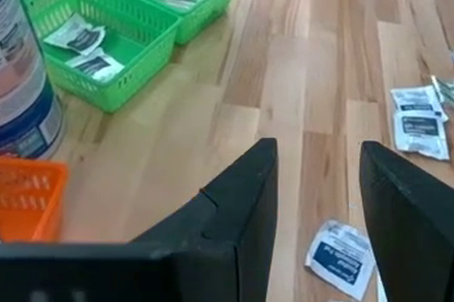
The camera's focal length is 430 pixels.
The span of the white packet at <340, 261> from edge to edge is 5.2 cm.
The white packet at <340, 261> has a depth from the camera of 33.6 cm.
